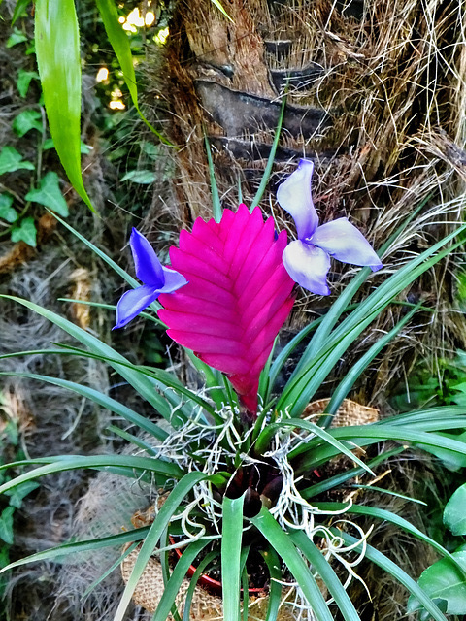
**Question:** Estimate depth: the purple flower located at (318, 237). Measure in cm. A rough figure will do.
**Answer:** 39 centimeters or so.

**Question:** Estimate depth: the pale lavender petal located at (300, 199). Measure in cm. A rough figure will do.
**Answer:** 39 centimeters or so.

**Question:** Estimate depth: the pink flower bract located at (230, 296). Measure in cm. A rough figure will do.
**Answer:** 41 centimeters or so.

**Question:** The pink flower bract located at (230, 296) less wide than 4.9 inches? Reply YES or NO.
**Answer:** YES.

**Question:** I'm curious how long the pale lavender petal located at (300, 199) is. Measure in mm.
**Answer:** I'd say 42 millimeters.

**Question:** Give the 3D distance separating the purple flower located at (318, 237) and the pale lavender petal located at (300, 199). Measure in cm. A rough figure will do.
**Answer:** Just about 2 centimeters.

